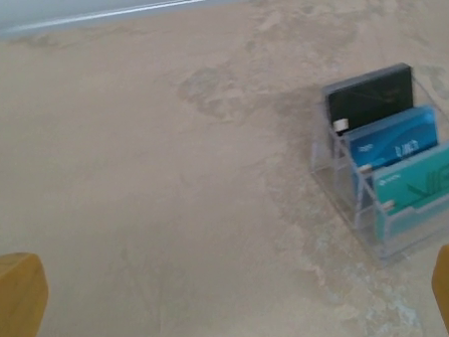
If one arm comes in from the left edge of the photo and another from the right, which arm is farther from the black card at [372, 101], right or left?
Left
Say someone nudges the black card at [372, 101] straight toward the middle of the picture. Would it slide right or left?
Left
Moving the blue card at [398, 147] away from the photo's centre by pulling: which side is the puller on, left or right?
Right
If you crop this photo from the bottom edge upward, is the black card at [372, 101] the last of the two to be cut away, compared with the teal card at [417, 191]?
Yes
